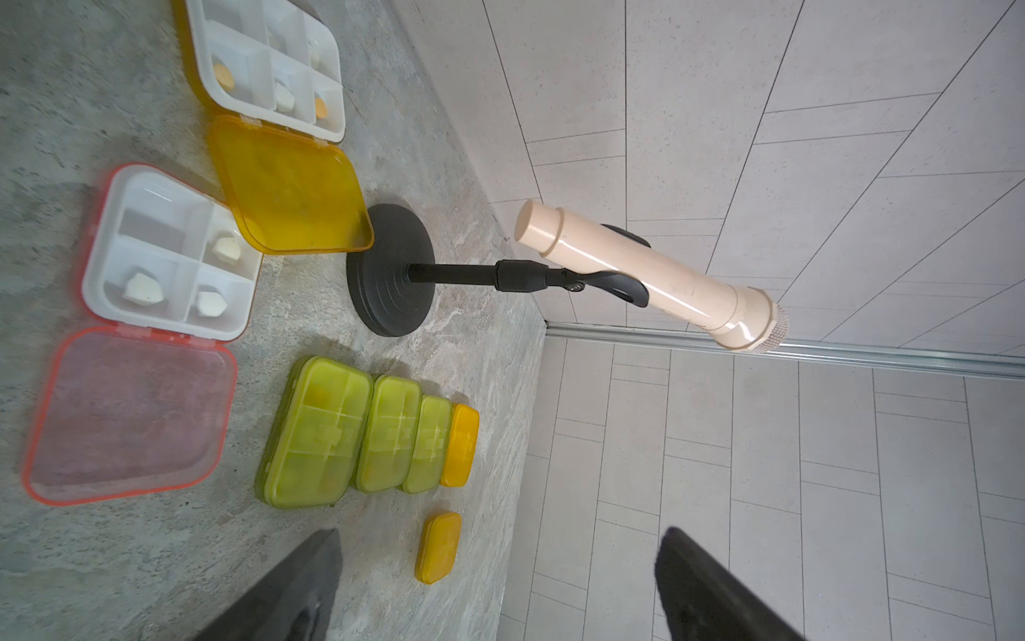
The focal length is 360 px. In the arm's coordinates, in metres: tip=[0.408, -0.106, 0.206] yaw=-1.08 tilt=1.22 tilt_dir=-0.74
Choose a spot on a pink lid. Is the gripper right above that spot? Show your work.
Pink lid: pixel (133, 417)
Spot straight below the gripper: (111, 434)
Error right in the image ≈ 0.008 m
Error up in the image ≈ 0.005 m
Image right, in the arm's axes = (cos(yaw), sin(yaw)) = (cos(-1.08), sin(-1.08)) = (0.471, -0.882)
Image up, in the arm's axes = (-sin(yaw), cos(yaw)) = (0.882, 0.471)
Move = error right × image right + error up × image up = 0.008 × (0.471, -0.882) + 0.005 × (0.882, 0.471) = (0.008, -0.005) m
Goal = tip + move = (0.408, -0.106) + (0.008, -0.005) = (0.416, -0.111) m
Length of the move = √(0.008² + (-0.005)²) = 0.009 m
Lined up (within 0.02 m)? 0.009 < 0.02, so yes
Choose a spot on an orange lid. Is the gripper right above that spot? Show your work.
Orange lid: pixel (277, 166)
Spot straight below the gripper: (111, 434)
Error right in the image ≈ 0.082 m
Error up in the image ≈ 0.125 m
Image right, in the arm's axes = (cos(yaw), sin(yaw)) = (cos(-1.08), sin(-1.08)) = (0.471, -0.882)
Image up, in the arm's axes = (-sin(yaw), cos(yaw)) = (0.882, 0.471)
Move = error right × image right + error up × image up = 0.082 × (0.471, -0.882) + 0.125 × (0.882, 0.471) = (0.149, -0.013) m
Goal = tip + move = (0.408, -0.106) + (0.149, -0.013) = (0.557, -0.119) m
Length of the move = √(0.149² + (-0.013)²) = 0.150 m
Lined up (within 0.02 m)? 0.150 ≥ 0.02, so no
